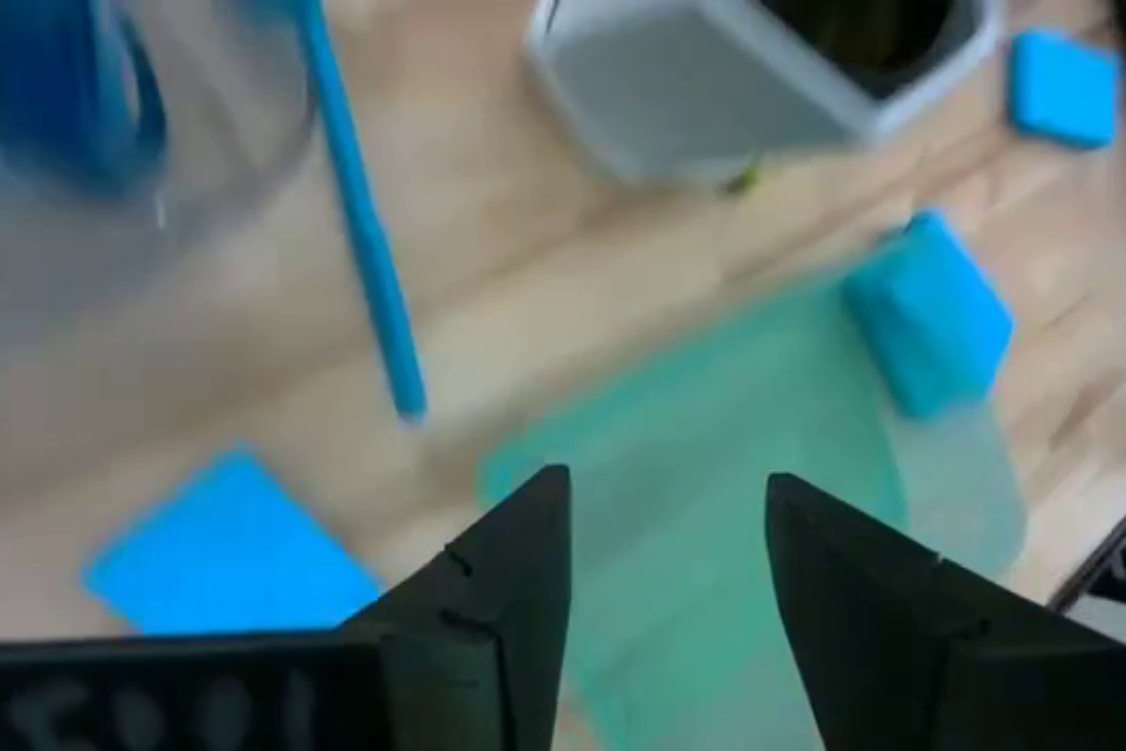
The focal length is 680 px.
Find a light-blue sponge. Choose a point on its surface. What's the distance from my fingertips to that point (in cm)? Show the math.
Where the fingertips would meet: at (679, 499), depth ≈ 11.0 cm
Light-blue sponge: at (933, 316), depth ≈ 37.9 cm
Ahead = object depth − fingertip depth = 37.9 − 11.0 = 26.9 cm
Right of the fingertips ≈ 16.8 cm
Down from the fingertips ≈ -5.6 cm
Distance = √(ahead² + right² + down²) = √(26.9² + 16.8² + (-5.6)²) = 32.2 cm
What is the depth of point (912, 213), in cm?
41.4
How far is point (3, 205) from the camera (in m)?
0.217
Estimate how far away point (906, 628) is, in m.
0.065
